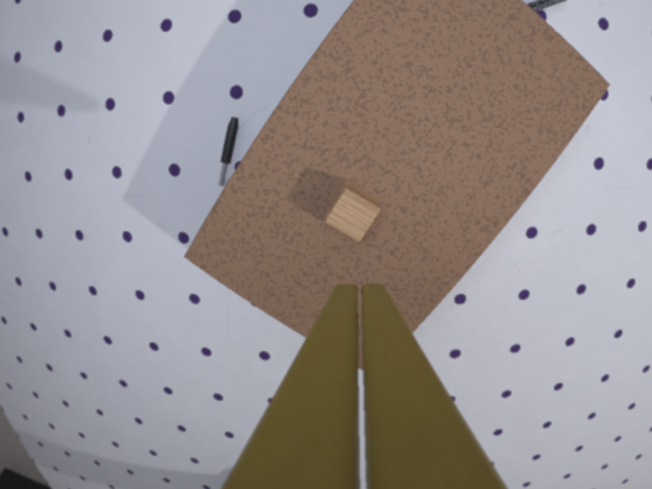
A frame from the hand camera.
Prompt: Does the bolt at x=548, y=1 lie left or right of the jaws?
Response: right

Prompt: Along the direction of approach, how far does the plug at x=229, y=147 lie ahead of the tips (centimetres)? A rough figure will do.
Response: 17

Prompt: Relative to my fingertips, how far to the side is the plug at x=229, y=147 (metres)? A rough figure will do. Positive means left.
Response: 0.09

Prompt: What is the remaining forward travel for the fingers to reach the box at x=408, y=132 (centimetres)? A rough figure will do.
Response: 10

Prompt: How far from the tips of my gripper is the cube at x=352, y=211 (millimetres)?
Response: 82

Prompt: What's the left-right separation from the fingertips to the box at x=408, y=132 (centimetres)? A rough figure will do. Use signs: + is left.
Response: -3

